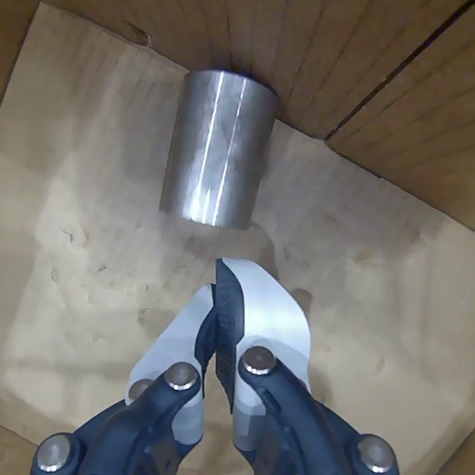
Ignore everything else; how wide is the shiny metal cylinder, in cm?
3.7 cm.

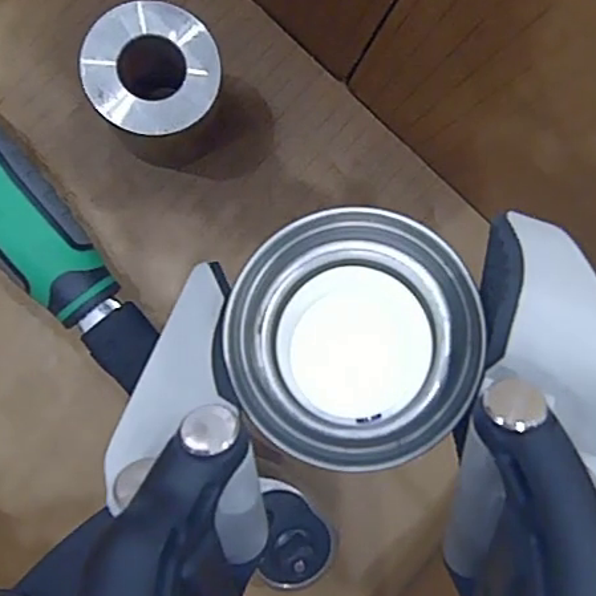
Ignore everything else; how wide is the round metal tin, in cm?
3.8 cm.

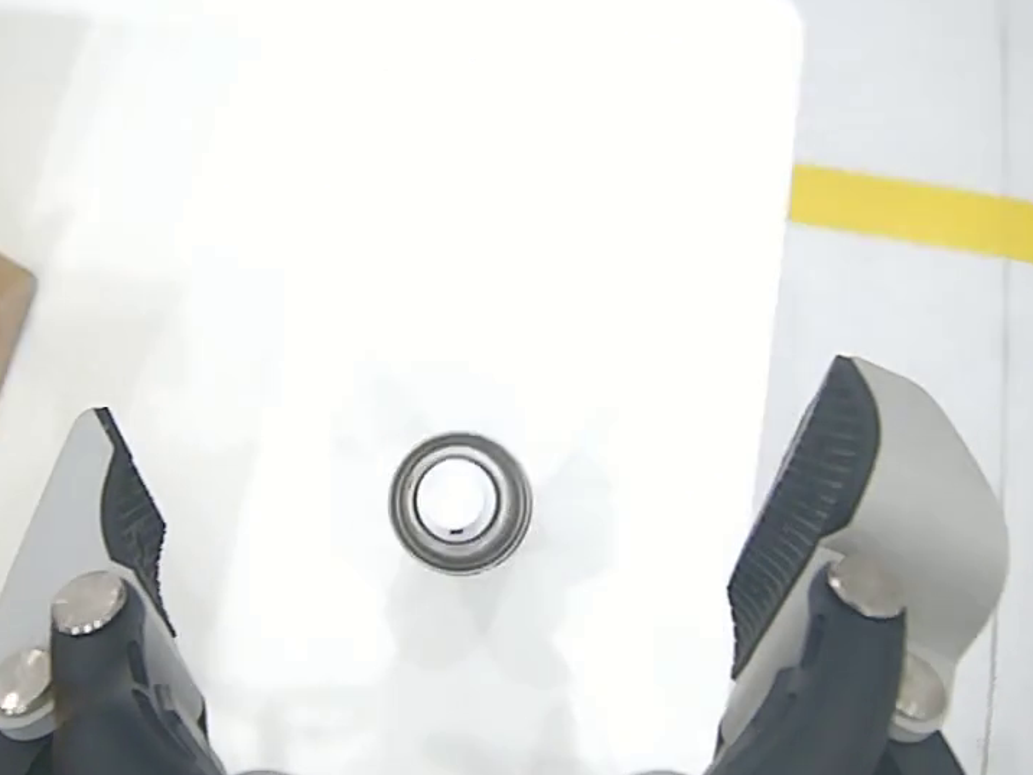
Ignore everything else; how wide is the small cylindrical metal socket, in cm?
4.2 cm.

